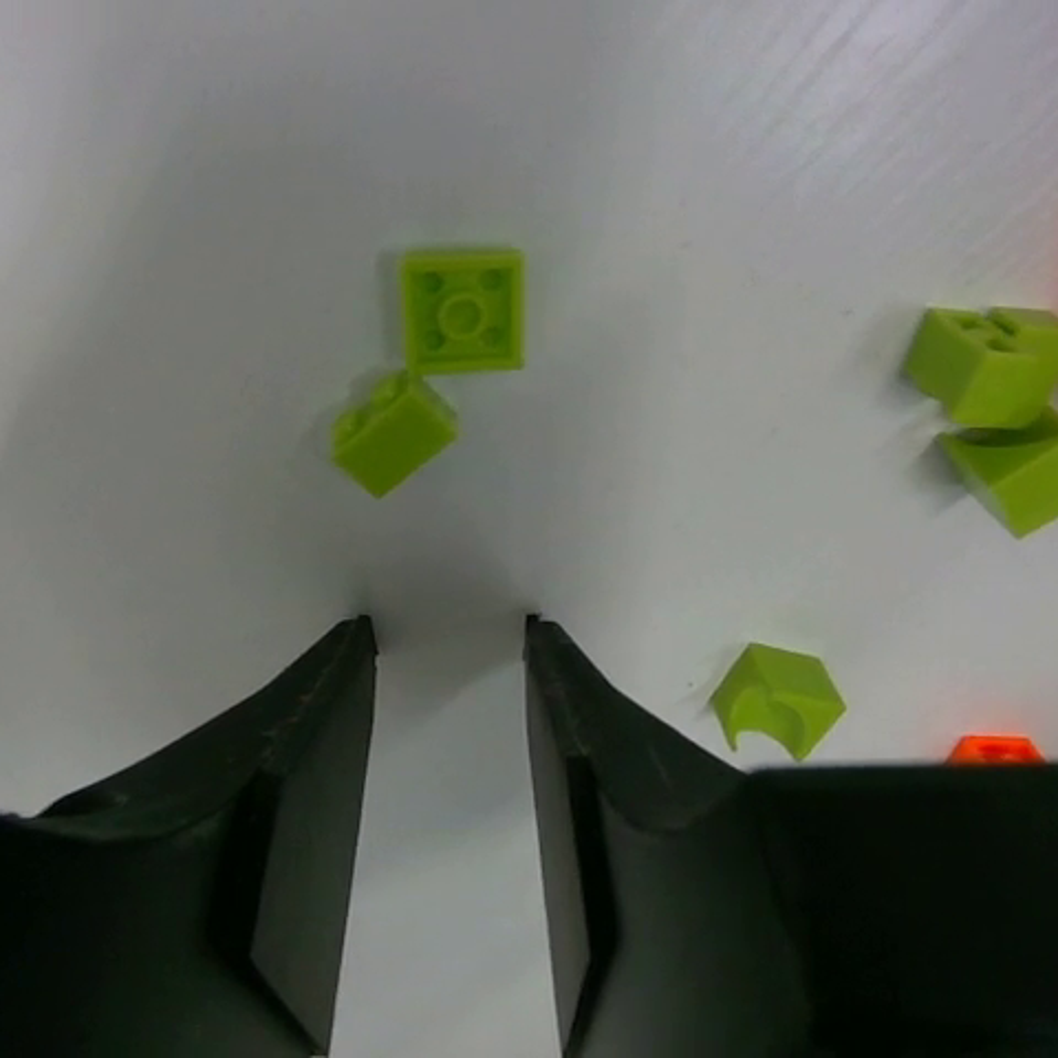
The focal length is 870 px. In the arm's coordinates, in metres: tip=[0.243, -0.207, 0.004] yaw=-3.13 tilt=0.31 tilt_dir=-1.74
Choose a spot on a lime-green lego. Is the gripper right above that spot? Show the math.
Lime-green lego: at (463, 298)
Going straight down, the gripper lands at: (444, 632)
Error right in the image ~ 0.005 m
Error up in the image ~ 0.061 m
Image right, in the arm's axes = (cos(yaw), sin(yaw)) = (cos(-3.13), sin(-3.13)) = (-1.000, -0.012)
Image up, in the arm's axes = (-sin(yaw), cos(yaw)) = (0.012, -1.000)
Move = error right * image right + error up * image up = 0.005 * (-1.000, -0.012) + 0.061 * (0.012, -1.000) = (-0.004, -0.061) m
New position = tip + move = (0.243, -0.207) + (-0.004, -0.061) = (0.239, -0.268) m
Length of the move = sqrt((-0.004)**2 + (-0.061)**2) = 0.061 m
Lined up (within 0.02 m)? 0.061 >= 0.02, so no
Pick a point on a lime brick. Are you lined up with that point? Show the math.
Lime brick: at (384, 439)
Going straight down, the gripper lands at: (444, 632)
Error right in the image ~ -0.008 m
Error up in the image ~ 0.041 m
Image right, in the arm's axes = (cos(yaw), sin(yaw)) = (cos(-3.13), sin(-3.13)) = (-1.000, -0.012)
Image up, in the arm's axes = (-sin(yaw), cos(yaw)) = (0.012, -1.000)
Move = error right * image right + error up * image up = -0.008 * (-1.000, -0.012) + 0.041 * (0.012, -1.000) = (0.008, -0.041) m
New position = tip + move = (0.243, -0.207) + (0.008, -0.041) = (0.251, -0.248) m
Length of the move = sqrt(0.008**2 + (-0.041)**2) = 0.042 m
Lined up (within 0.02 m)? 0.042 >= 0.02, so no
